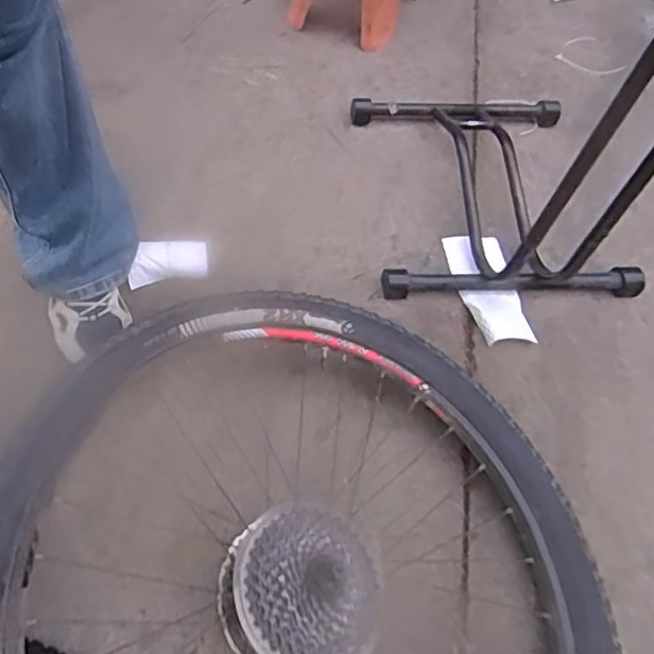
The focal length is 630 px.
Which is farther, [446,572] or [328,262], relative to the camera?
[328,262]

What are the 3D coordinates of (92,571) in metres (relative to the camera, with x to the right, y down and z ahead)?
(-0.274, 0.268, 0.756)

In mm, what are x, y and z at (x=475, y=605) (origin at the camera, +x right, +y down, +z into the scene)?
(153, 293, 809)

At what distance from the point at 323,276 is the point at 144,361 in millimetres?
368

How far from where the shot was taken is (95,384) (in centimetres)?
69.2

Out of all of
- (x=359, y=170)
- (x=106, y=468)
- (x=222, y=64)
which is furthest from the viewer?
(x=222, y=64)

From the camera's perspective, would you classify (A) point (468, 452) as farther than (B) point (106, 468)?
Yes

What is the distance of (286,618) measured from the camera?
64.5 cm

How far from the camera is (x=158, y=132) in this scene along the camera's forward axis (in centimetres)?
113.8

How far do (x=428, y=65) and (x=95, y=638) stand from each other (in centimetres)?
117.8

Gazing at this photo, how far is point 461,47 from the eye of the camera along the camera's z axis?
137.1cm

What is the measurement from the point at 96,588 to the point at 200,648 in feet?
0.431

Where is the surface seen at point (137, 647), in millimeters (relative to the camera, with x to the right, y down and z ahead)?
(-212, 331, 735)

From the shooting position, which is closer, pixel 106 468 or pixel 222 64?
pixel 106 468

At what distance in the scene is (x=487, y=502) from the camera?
0.868m

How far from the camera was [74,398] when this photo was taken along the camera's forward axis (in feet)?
2.230

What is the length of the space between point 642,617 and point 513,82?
0.973 metres

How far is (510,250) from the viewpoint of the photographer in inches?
42.54

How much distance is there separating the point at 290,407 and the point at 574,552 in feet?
1.186

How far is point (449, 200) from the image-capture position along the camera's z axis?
3.652 feet

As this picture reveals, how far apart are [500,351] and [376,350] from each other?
23.3 centimetres

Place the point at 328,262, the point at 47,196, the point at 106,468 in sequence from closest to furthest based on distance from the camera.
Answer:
1. the point at 47,196
2. the point at 106,468
3. the point at 328,262

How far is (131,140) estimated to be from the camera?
1117 millimetres
